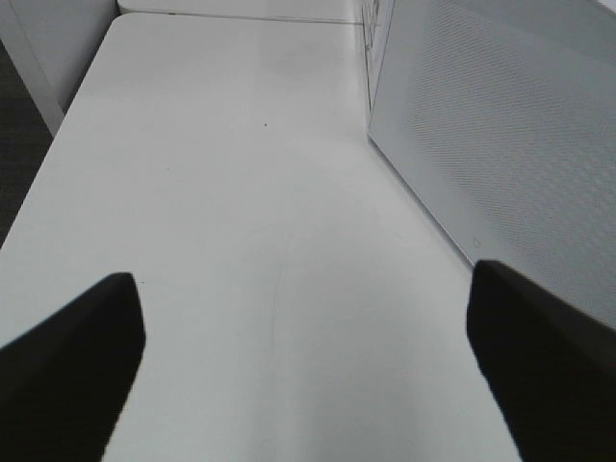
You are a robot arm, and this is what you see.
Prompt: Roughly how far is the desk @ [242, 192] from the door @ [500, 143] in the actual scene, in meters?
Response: The distance separating the desk @ [242, 192] and the door @ [500, 143] is roughly 0.246 meters.

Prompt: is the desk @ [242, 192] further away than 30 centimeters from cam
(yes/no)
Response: yes

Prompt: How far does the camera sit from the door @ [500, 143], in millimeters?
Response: Along the camera's viewing axis, the door @ [500, 143] is 350 millimeters out.

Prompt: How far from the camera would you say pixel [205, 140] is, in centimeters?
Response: Pixel [205, 140] is at a depth of 52.3 centimeters.

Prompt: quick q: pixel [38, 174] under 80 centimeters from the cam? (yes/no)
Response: yes

